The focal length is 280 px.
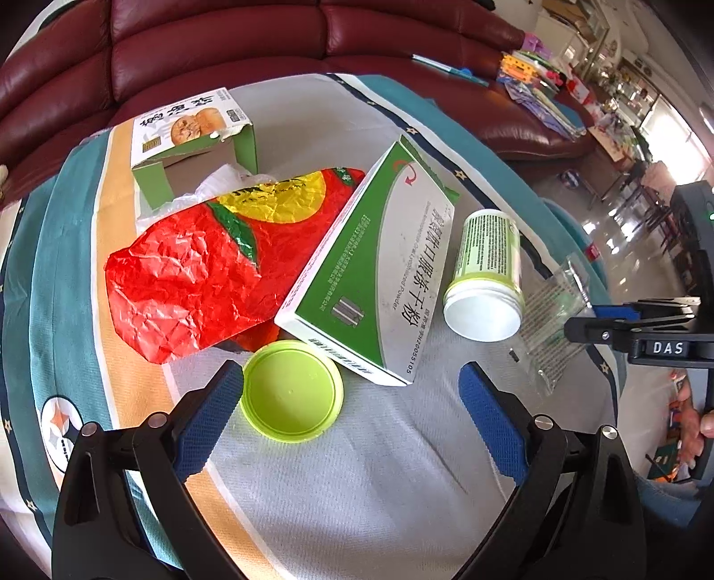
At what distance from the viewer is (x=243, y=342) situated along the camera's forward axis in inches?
5.76

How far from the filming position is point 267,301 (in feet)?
0.43

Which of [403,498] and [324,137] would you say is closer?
[403,498]

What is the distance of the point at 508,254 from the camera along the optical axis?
6.21 inches

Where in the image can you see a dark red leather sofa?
[222,40]

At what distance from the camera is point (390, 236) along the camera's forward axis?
144mm

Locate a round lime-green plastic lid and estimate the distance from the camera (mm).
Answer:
[292, 391], 145 mm

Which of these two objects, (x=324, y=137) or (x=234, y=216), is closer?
(x=234, y=216)

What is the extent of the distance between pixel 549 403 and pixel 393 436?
139 mm

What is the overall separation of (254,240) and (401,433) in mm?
138

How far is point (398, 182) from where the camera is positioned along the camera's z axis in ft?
0.52

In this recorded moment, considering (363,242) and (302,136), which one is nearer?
(363,242)

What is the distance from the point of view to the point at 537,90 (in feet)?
2.41

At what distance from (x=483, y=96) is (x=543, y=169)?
56.6cm

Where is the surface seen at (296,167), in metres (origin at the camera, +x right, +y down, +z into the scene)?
(-0.048, -0.114, 0.234)

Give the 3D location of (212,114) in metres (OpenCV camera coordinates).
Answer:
(-0.108, -0.139, 0.164)

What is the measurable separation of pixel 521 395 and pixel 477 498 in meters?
0.08

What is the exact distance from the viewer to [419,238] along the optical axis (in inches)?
6.24

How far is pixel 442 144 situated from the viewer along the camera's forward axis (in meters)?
0.30
